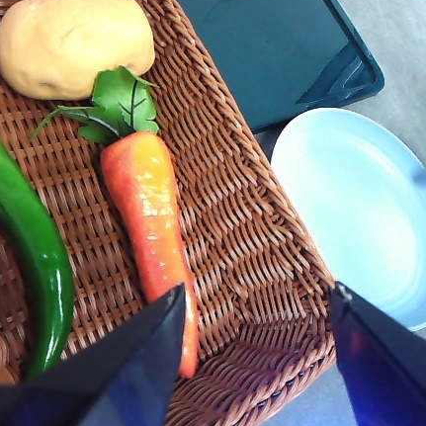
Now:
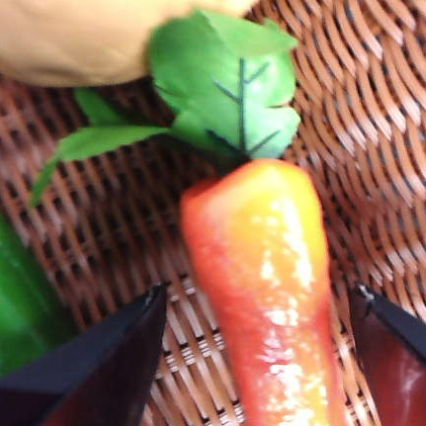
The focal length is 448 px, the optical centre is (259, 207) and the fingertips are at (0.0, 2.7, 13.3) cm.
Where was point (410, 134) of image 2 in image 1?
[208, 136]
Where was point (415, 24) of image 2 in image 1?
[206, 90]
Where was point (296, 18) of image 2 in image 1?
[154, 91]
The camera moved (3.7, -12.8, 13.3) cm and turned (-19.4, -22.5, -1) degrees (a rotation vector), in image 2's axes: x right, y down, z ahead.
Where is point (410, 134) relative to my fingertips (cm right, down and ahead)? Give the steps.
Same point in image 1: (208, 136)
Lens distortion: small
With the camera's turn undone = (208, 136) rotated by (19.4, 22.5, 1) degrees = (397, -43)
Disparity in y = -43 - 134 = -177 px
Pixels from centre = -43 - 207 = -250 px
Depth = (focal length * move down - pixels from centre * move ahead) / disparity = (448 * (-12.8) - (-250) * 13.3) / (-177) = (-5734.4 - (-3325)) / (-177) = -2409.4 / (-177) = 13.6 cm
Right of the camera = (x - centre x) * depth / focal length = (410 - 259) * 13.6 / 448 = 4.6 cm
Down from the camera = (y - centre y) * depth / focal length = (134 - 207) * 13.6 / 448 = -2.2 cm
From the fingertips = (right, down, depth) - fingertips = (4.6, -2.2, 13.6) - (0.0, 2.7, 13.3) = (4.6, -4.9, 0.3) cm
Would closing now pinch that exact spot? no
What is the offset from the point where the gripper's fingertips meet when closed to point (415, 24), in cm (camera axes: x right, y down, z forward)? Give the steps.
Same point in image 1: (206, 90)
Lens distortion: small
With the camera's turn undone = (206, 90) rotated by (19.4, 22.5, 1) degrees = (398, -105)
Disparity in y = -105 - 24 = -129 px
Pixels from centre = -105 - 207 = -312 px
Depth = (focal length * move down - pixels from centre * move ahead) / disparity = (448 * (-12.8) - (-312) * 13.3) / (-129) = (-5734.4 - (-4149.6)) / (-129) = -1584.8 / (-129) = 12.3 cm
Right of the camera = (x - centre x) * depth / focal length = (415 - 259) * 12.3 / 448 = 4.3 cm
Down from the camera = (y - centre y) * depth / focal length = (24 - 207) * 12.3 / 448 = -5.0 cm
From the fingertips = (right, down, depth) - fingertips = (4.3, -5.0, 12.3) - (0.0, 2.7, 13.3) = (4.3, -7.7, -1.0) cm
Would closing now pinch that exact spot? no
